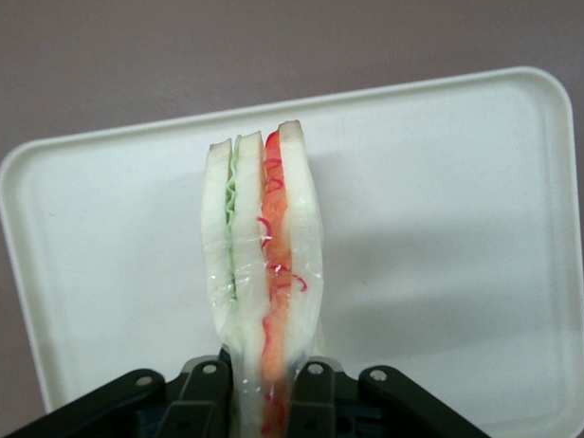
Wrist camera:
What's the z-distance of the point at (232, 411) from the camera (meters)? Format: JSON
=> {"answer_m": 0.116}
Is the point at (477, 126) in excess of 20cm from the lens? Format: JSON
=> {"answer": true}
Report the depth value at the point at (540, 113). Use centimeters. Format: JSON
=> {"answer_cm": 24.7}
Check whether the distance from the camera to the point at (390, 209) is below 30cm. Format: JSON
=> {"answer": true}
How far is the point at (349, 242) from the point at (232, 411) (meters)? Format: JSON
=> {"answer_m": 0.157}
